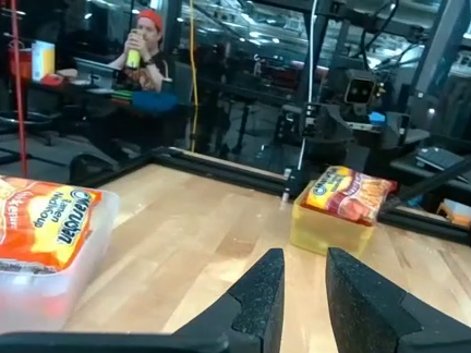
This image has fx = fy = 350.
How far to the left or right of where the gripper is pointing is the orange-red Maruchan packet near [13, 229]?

8.9 inches to the left

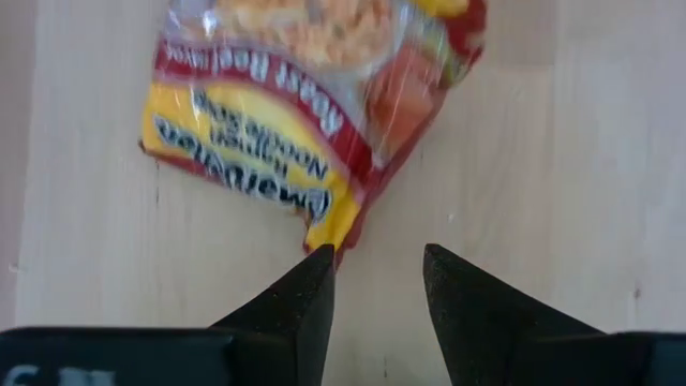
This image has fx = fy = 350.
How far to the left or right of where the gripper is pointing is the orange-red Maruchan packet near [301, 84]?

1.1 inches to the left

